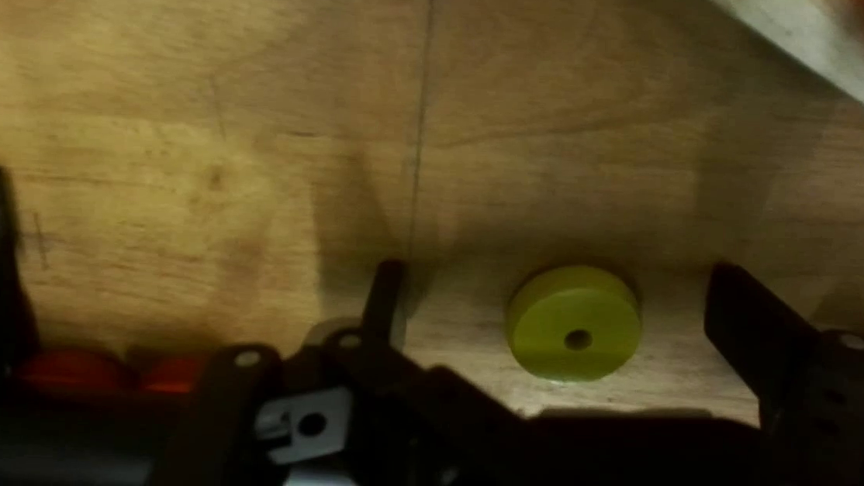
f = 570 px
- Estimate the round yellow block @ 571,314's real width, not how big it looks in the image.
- 36 millimeters or so.
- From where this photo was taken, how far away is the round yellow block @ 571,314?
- The round yellow block @ 571,314 sits about 154 millimeters away.
